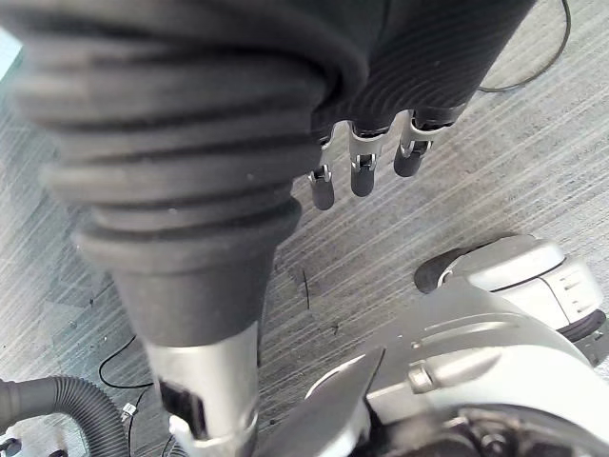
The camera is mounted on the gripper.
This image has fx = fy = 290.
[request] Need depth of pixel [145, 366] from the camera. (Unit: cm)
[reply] Around 75.7 centimeters.
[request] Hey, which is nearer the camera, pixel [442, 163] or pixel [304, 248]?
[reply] Pixel [442, 163] is in front.
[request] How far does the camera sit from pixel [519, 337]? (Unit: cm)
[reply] I'd say 12.3 centimeters.
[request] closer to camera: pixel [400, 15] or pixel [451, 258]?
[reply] That's pixel [400, 15].
